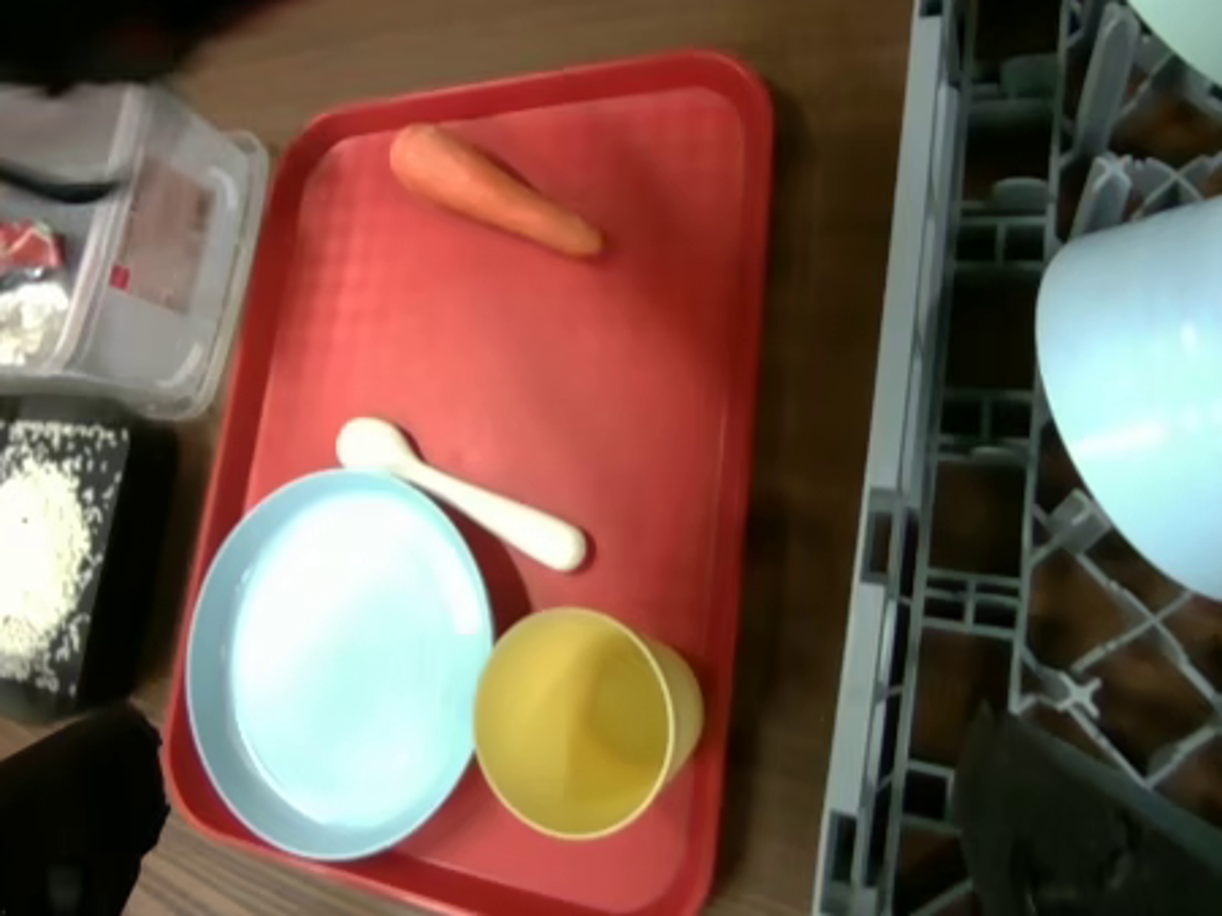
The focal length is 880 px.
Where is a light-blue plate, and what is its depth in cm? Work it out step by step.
Pixel: (337, 654)
Edge pixels: (300, 852), (372, 474)
Span in pixels = sqrt((372 - 300)^2 + (852 - 474)^2) = 385 px
Real span: about 18.4 cm
Distance from the camera = focal length * real span / span in pixels = 880 * 18.4 / 385 = 42.1 cm
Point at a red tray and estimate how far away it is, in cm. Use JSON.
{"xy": [559, 369], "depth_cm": 43.3}
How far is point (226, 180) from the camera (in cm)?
53.0
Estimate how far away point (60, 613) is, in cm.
53.7
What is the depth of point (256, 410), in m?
0.51
